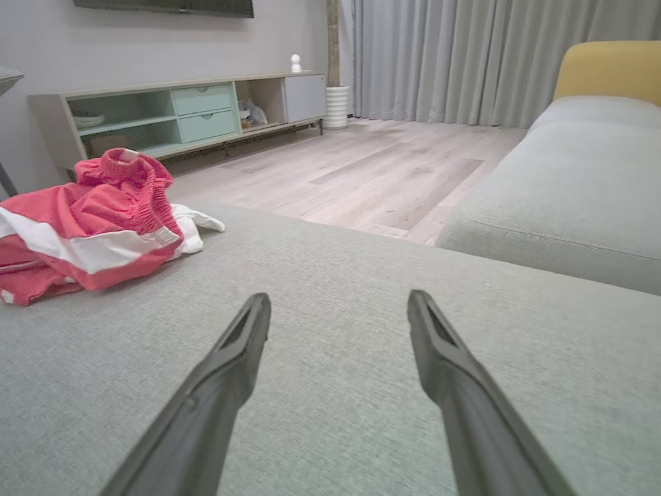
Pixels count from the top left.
**Question:** Give the depth of the spot at pixel (x=308, y=92) relative to the camera. Roughly is fine. Answer in a sentence.
**Answer:** The camera sees the spot at pixel (x=308, y=92) at a depth of 282 centimetres.

**Question:** Looking at this photo, is the spot at pixel (x=166, y=368) or the spot at pixel (x=634, y=189) farther from where the picture was taken? Answer in a sentence.
**Answer:** Given the spot at pixel (x=166, y=368) and the spot at pixel (x=634, y=189), the farther one from the lens is the spot at pixel (x=634, y=189).

**Question:** Is the distance from the camera to the spot at pixel (x=193, y=320) smaller than the distance from the camera to the spot at pixel (x=387, y=27)? (yes/no)
**Answer:** yes

**Question:** Of the two, the spot at pixel (x=149, y=351) and the spot at pixel (x=592, y=214), which is closest to the camera? Answer in a sentence.
**Answer:** Of the spot at pixel (x=149, y=351) and the spot at pixel (x=592, y=214), the one in front from the camera's view is the spot at pixel (x=149, y=351).

**Question:** What's the distance between the spot at pixel (x=387, y=27) and the spot at pixel (x=592, y=214)? Roughly is fine. Answer in a sentence.
**Answer:** Going straight from the spot at pixel (x=387, y=27) to the spot at pixel (x=592, y=214) covers 370 centimetres.

